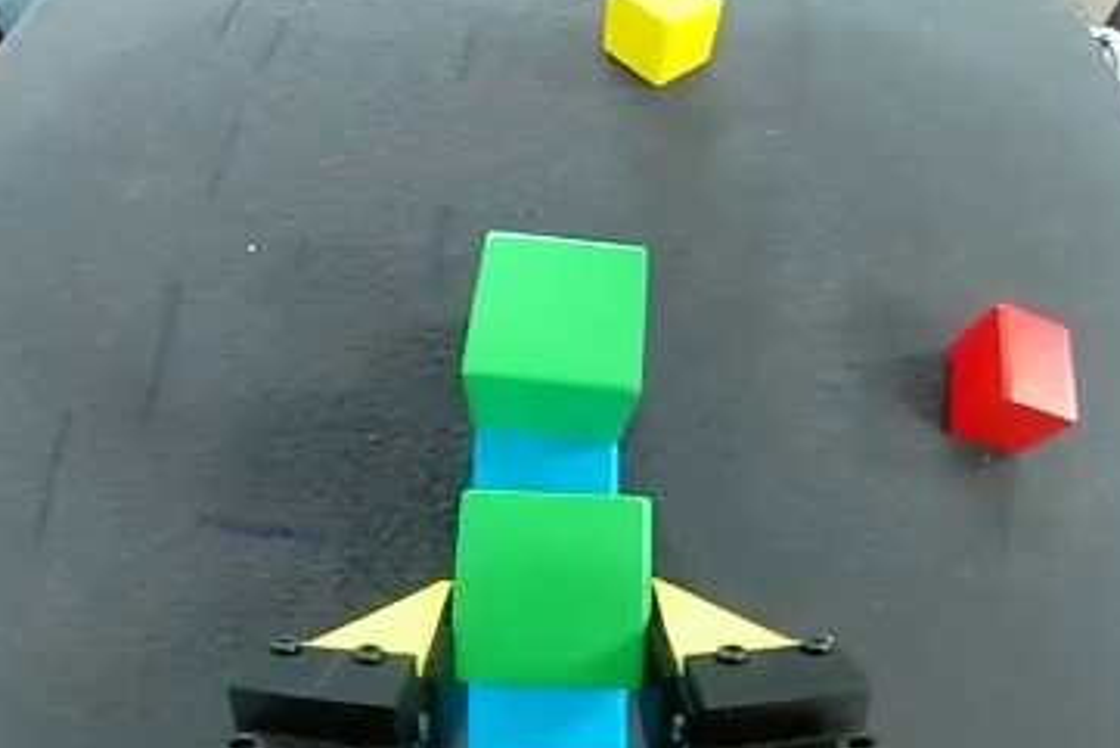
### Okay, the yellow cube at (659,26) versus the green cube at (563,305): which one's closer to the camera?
green cube

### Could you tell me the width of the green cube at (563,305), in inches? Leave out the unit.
1.2

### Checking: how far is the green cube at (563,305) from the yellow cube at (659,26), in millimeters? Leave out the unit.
140

